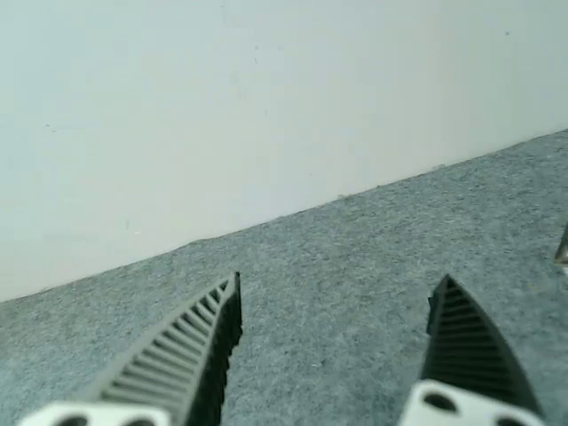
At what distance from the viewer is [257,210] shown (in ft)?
1.569

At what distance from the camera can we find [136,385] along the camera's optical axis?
79mm

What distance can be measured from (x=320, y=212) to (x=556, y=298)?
0.243 m

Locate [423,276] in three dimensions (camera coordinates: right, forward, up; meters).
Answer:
(0.117, 0.333, -0.052)

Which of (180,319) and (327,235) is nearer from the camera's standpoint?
(180,319)

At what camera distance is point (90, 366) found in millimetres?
355

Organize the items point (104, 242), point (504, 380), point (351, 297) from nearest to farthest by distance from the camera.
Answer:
1. point (504, 380)
2. point (351, 297)
3. point (104, 242)

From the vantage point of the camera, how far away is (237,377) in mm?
298

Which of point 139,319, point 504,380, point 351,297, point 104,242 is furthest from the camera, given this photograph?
point 104,242

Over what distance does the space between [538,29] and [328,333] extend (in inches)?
14.87

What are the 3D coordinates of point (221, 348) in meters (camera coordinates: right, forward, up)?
(-0.015, 0.098, -0.033)

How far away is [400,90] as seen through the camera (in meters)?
0.428

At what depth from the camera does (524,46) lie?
1.378 ft

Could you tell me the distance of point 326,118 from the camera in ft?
1.425

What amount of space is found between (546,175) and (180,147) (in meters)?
0.379

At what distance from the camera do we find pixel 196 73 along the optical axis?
40.0 cm

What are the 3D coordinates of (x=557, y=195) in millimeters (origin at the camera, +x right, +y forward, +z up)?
(256, 374, 17)

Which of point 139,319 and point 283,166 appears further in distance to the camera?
point 283,166

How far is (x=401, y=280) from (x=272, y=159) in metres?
0.197

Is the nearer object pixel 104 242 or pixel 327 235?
pixel 327 235

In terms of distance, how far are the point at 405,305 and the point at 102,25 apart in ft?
1.199

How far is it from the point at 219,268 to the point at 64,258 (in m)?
0.203

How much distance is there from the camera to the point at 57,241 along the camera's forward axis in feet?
1.548
